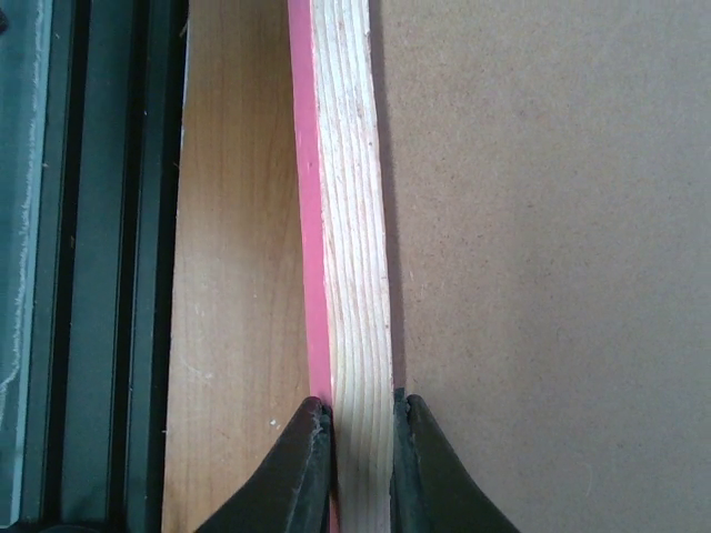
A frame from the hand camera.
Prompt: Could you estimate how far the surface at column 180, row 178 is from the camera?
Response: Depth: 0.212 metres.

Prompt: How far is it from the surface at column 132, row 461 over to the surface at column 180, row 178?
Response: Somewhere around 0.137 metres.

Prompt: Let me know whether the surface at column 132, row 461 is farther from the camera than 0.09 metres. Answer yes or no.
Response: yes

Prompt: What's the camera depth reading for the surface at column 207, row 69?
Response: The camera is 0.216 metres from the surface at column 207, row 69.

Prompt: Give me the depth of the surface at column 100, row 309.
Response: 0.206 metres, roughly.

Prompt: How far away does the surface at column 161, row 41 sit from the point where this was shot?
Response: Around 0.215 metres.

